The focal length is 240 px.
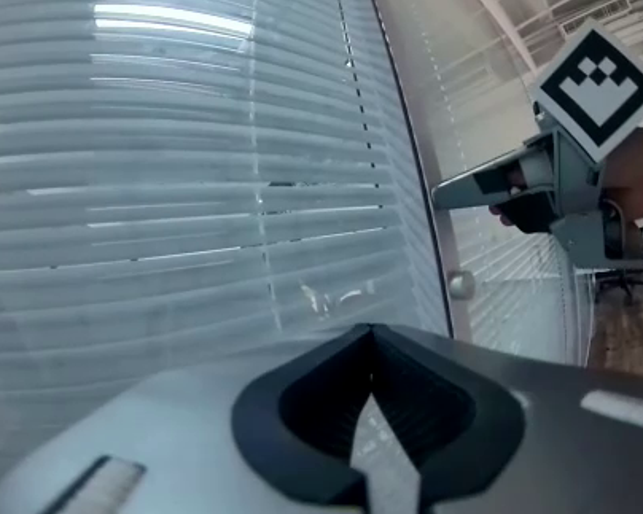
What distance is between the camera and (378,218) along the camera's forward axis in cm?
20.6

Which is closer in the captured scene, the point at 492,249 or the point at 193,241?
the point at 193,241

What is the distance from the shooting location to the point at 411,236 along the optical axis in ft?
0.735

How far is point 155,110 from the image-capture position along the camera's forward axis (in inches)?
5.01

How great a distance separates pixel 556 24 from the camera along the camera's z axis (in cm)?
98.9

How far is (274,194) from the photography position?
0.543ft

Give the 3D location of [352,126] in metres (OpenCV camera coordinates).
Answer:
(0.026, -0.121, 0.200)

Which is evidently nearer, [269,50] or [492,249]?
[269,50]

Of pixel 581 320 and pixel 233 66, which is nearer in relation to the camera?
pixel 233 66

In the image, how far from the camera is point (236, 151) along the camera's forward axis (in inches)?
6.03

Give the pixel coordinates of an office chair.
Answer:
[634,276]

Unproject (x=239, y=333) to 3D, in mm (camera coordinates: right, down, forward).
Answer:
(-51, 48, 151)

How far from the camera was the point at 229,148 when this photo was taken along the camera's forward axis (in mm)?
151

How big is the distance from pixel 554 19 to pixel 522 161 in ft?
10.844

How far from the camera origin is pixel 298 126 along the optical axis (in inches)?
6.89

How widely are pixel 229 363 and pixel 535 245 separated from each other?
0.619 meters

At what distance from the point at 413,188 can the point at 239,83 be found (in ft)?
0.620

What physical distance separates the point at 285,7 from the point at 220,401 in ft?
1.110
